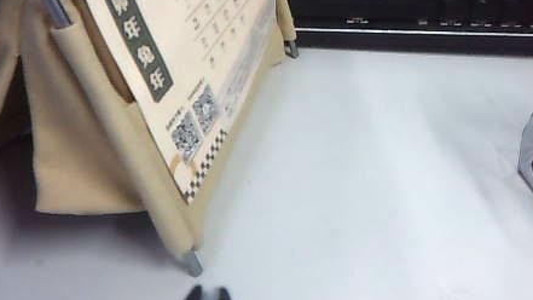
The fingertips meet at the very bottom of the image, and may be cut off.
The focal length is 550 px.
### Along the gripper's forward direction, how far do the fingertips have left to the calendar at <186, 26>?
0.161 m.

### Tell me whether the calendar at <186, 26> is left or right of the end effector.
Left.

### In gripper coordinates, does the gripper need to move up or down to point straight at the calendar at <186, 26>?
Down.

